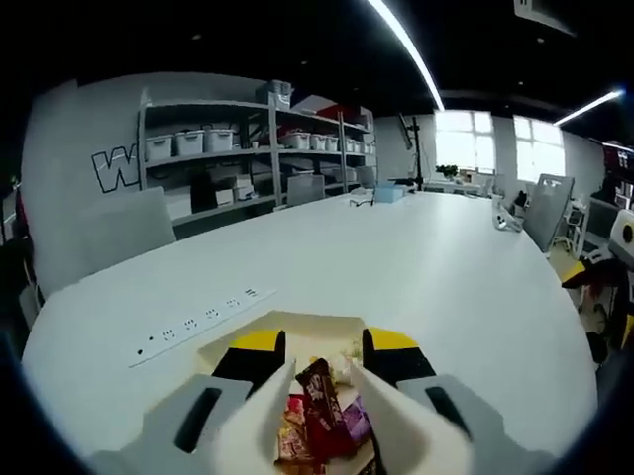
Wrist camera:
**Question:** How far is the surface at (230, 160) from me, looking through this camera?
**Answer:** about 7.6 feet

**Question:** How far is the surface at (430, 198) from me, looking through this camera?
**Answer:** about 4.1 feet

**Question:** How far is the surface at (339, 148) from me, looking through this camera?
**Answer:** about 10.6 feet

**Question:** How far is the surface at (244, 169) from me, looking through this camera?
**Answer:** about 8.4 feet

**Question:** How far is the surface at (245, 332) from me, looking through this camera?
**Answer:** about 0.7 feet

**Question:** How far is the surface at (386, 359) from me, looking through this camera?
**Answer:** about 0.2 feet

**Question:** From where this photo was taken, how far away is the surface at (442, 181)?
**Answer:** about 9.0 feet

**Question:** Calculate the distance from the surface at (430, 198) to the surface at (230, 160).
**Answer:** about 7.4 feet

